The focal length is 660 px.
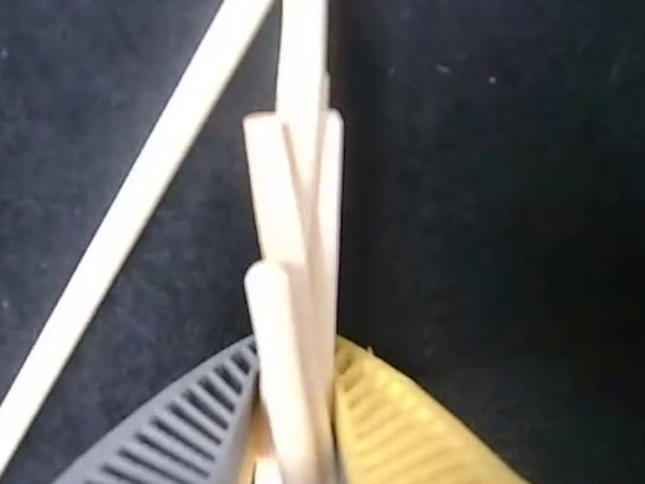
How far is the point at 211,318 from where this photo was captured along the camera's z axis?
0.13 meters

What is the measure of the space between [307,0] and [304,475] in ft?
0.25

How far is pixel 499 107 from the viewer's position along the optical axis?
110 millimetres

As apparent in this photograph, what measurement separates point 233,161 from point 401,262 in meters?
0.04

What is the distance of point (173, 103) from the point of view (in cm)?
11.0

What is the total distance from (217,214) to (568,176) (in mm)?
61

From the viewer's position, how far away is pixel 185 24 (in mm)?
106

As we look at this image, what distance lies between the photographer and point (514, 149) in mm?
112

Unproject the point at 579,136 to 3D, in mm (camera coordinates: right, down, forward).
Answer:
(43, -17, 111)

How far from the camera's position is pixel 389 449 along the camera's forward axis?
0.10 metres

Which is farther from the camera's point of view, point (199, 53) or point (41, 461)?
point (41, 461)

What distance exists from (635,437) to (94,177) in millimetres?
114

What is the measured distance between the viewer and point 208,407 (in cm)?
10.5

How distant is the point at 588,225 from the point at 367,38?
0.05m

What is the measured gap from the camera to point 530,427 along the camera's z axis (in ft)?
0.43

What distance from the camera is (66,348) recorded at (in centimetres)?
12.9

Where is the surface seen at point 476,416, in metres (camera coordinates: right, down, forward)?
(0.030, 0.034, 0.131)

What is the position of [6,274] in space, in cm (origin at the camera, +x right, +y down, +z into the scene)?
(-5.9, 0.6, 12.4)

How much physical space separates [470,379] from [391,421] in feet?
0.10

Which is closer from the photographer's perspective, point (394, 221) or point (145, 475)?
point (145, 475)
